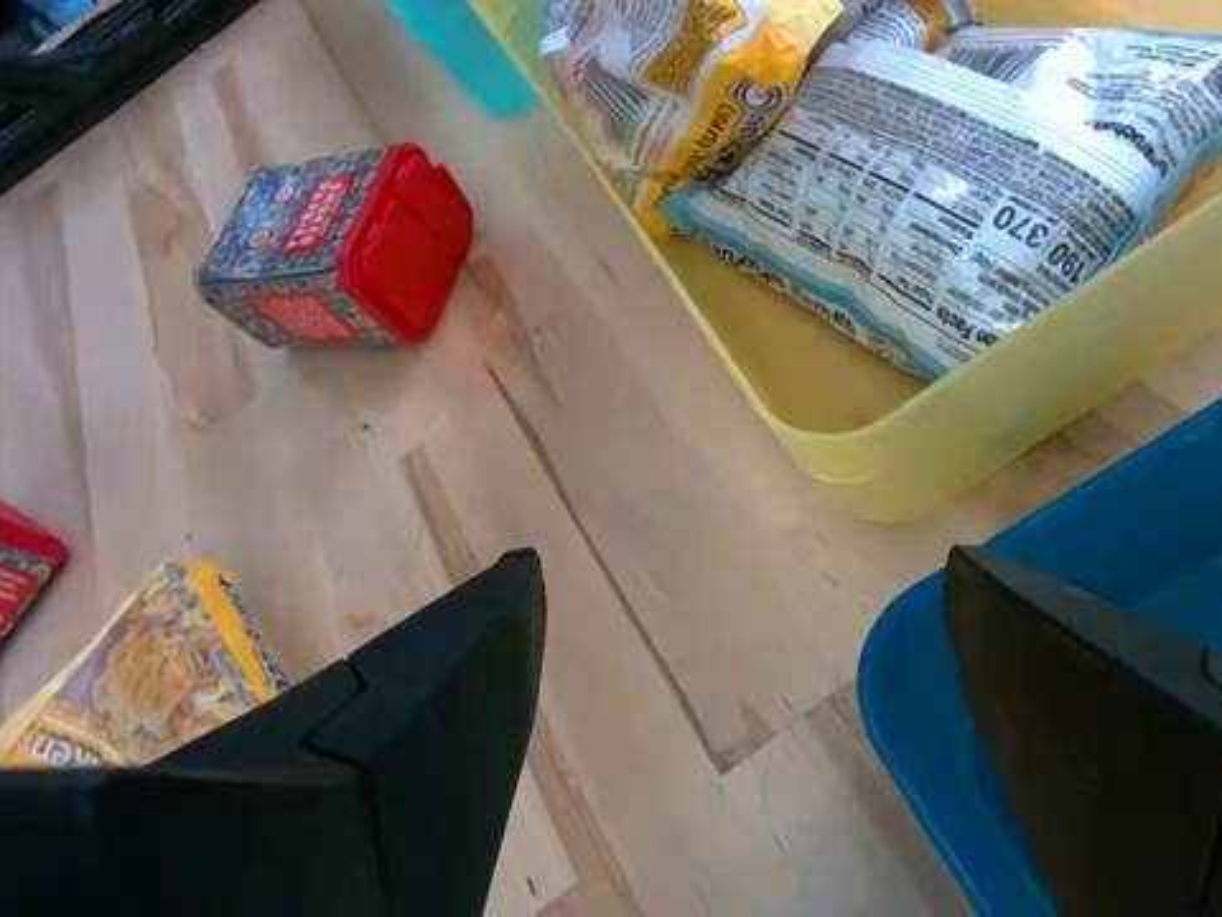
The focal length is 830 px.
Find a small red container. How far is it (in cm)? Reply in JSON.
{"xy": [339, 243], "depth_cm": 28.6}
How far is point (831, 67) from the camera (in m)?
0.224
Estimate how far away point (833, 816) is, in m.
0.191
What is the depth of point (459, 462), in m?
0.282
